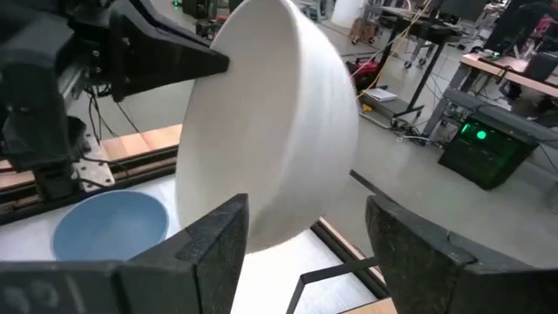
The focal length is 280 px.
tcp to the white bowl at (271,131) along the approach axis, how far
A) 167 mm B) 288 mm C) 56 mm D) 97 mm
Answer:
D
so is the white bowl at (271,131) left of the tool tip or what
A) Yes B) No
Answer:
A
